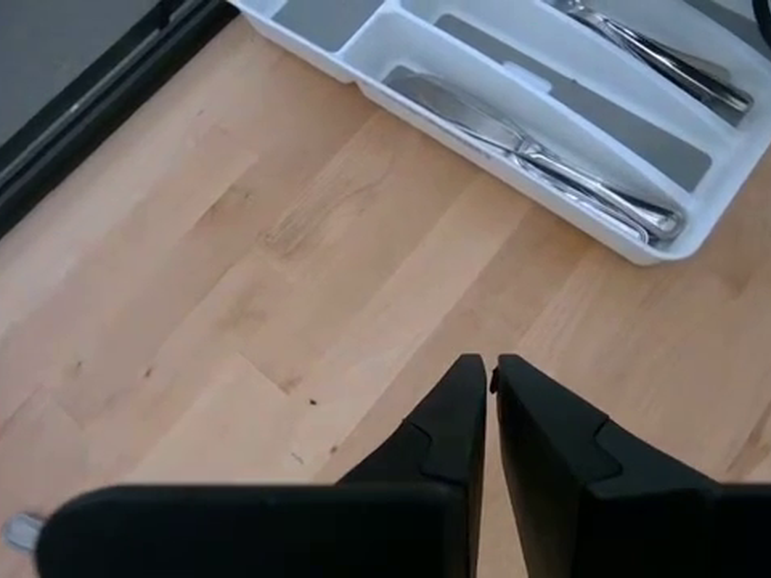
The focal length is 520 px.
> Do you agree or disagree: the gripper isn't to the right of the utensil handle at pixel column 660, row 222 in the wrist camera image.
agree
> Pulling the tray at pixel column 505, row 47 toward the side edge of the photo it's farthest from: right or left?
left
